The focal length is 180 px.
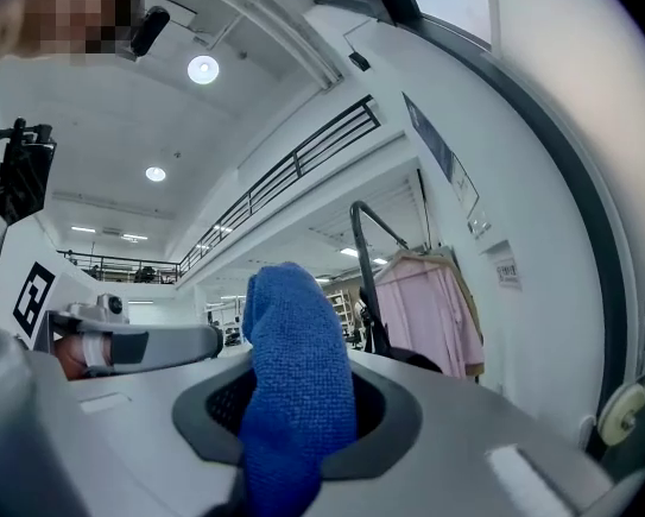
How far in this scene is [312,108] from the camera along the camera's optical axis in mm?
2667

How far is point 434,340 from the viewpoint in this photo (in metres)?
0.812

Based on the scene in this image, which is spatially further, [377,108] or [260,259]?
[260,259]

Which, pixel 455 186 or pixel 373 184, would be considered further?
pixel 373 184

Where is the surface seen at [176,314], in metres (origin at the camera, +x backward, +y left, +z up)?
(-5.209, 5.335, -2.081)

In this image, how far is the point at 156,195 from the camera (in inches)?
163.92

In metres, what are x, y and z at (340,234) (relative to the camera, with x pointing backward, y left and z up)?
(-3.409, -0.342, 0.453)

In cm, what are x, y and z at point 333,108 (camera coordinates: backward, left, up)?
(-242.0, -22.1, 241.3)

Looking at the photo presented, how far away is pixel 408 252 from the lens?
37.26 inches

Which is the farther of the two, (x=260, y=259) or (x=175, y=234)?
(x=175, y=234)

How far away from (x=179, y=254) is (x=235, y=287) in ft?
9.755

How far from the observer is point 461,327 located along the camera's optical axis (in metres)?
0.760

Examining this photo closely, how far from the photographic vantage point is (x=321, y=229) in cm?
306.8

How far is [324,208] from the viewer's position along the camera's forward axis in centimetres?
207.8

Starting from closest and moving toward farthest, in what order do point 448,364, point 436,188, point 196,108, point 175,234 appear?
point 448,364 < point 436,188 < point 196,108 < point 175,234

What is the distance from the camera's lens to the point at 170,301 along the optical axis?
522.2 centimetres

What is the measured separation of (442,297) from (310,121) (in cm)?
324.4

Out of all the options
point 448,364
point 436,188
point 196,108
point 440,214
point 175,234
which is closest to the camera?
point 448,364

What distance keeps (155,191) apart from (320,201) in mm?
5682

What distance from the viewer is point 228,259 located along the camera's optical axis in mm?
3187

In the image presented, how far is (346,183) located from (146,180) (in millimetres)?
5737

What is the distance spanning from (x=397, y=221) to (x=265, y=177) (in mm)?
2710

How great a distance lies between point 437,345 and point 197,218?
6.475m
